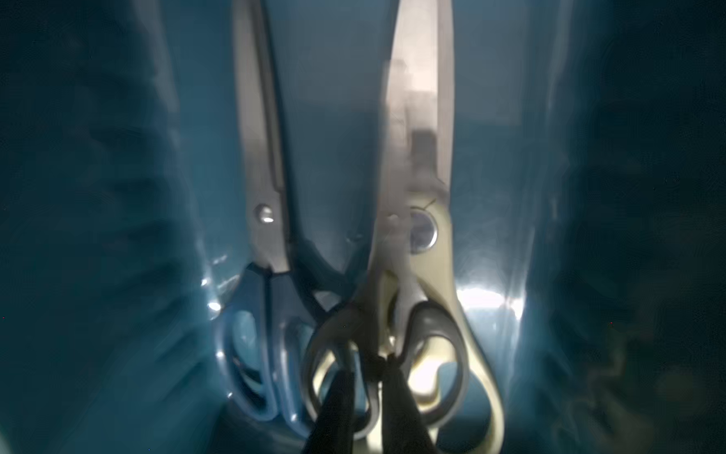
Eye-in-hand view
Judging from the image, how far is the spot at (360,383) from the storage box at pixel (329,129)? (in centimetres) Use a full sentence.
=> distance from the spot at (360,383) to the storage box at pixel (329,129) is roughly 8.2 cm
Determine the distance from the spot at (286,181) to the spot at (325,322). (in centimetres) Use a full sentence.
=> The spot at (286,181) and the spot at (325,322) sit about 5.0 cm from each other.
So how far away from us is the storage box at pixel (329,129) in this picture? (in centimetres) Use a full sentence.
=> The storage box at pixel (329,129) is at a depth of 9.6 cm.
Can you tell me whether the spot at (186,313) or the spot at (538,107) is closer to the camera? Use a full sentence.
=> Of the spot at (538,107) and the spot at (186,313), the one nearer the lens is the spot at (538,107).
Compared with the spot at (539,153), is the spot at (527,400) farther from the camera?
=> Yes
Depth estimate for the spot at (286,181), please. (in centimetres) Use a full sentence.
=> Looking through the camera, the spot at (286,181) is about 10.3 cm away.
